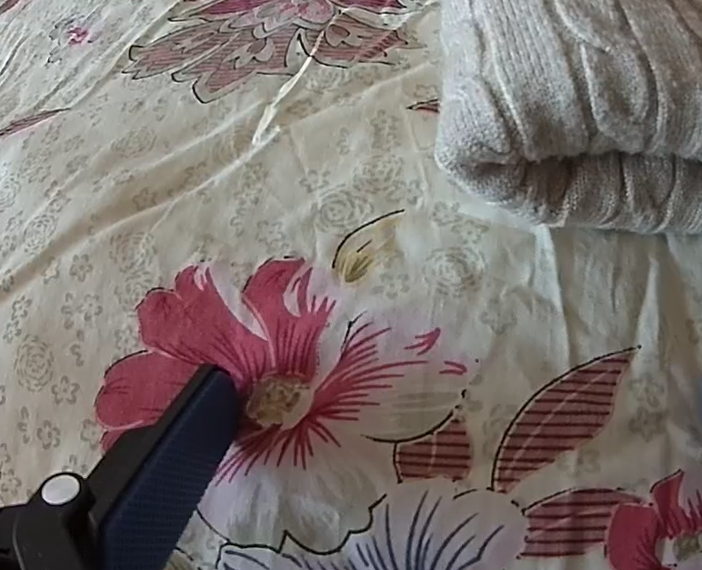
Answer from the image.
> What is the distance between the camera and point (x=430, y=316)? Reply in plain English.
Point (x=430, y=316) sits about 11.8 cm away.
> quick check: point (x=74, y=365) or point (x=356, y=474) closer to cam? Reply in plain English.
Point (x=356, y=474), by the look of it.
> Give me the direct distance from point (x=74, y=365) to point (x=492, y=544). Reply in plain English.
Straight line: 10.4 cm.
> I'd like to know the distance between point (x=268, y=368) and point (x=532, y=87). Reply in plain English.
Somewhere around 7.8 cm.
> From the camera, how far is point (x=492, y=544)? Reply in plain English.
Its depth is about 9.4 cm.
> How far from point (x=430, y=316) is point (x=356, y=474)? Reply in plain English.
It comes to 3.7 cm.
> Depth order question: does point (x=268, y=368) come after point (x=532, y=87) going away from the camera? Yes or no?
yes
